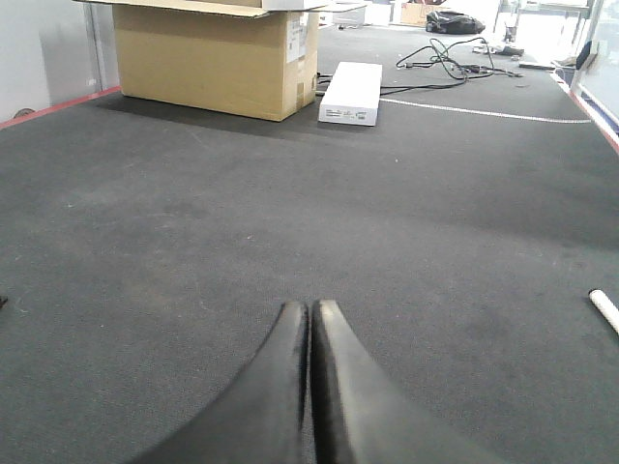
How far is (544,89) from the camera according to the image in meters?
1.610

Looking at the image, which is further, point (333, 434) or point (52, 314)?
point (52, 314)

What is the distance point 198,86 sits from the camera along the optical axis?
1.161 m

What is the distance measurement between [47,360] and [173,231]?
24.6 centimetres

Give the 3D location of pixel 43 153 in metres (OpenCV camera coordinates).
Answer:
(-0.484, -0.116, 0.882)

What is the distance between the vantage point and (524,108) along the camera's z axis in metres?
1.358

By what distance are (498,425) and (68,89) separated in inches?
48.90

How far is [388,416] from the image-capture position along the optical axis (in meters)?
0.070

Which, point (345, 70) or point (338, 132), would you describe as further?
point (345, 70)

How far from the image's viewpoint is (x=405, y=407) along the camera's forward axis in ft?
0.242

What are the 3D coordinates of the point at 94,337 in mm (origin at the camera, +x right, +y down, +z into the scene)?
(-207, 117, 468)

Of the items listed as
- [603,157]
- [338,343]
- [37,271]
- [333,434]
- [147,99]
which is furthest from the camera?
[147,99]

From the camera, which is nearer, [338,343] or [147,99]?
[338,343]

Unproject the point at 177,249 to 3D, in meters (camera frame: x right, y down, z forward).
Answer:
(-0.167, 0.042, 0.612)

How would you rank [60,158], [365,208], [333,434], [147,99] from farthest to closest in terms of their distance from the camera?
[147,99], [60,158], [365,208], [333,434]

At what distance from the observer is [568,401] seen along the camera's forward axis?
1.393 ft

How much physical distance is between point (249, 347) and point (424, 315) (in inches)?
7.56

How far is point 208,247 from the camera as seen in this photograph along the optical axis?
24.43 inches

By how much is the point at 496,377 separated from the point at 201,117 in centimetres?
89.3

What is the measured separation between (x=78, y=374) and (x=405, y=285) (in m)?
0.353

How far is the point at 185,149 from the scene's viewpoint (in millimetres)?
939

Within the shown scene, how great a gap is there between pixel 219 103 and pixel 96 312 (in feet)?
2.492

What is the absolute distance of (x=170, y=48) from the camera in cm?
114.2
